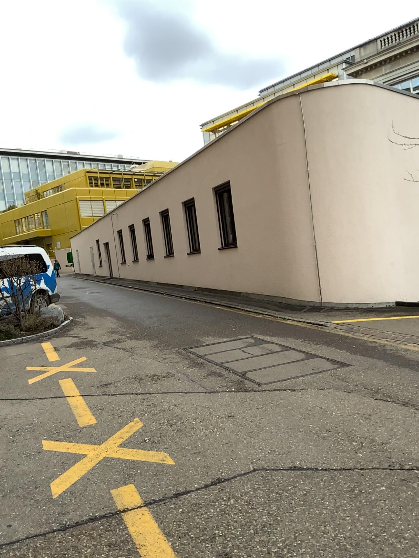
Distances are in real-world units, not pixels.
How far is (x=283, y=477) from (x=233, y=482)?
0.31 metres

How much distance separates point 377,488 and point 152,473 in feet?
4.51

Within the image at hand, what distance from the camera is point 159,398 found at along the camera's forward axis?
445cm

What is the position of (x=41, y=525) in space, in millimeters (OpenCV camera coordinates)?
(-905, 1369, 2510)

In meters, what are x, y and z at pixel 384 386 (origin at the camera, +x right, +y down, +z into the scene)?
(1.63, 1.05, 4.29)

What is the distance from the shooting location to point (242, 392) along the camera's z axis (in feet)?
14.7

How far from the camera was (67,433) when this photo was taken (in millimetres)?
3799

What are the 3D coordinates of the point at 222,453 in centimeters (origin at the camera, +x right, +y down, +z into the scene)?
(10, 125, 321)

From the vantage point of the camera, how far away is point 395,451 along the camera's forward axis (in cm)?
304

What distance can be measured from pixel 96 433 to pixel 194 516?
1.53 metres

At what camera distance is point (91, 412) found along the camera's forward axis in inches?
166

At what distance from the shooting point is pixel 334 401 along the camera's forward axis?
402 cm

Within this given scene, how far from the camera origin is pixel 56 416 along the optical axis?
13.7 feet

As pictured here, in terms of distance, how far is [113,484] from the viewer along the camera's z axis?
9.55 feet

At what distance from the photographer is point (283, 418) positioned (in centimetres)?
374
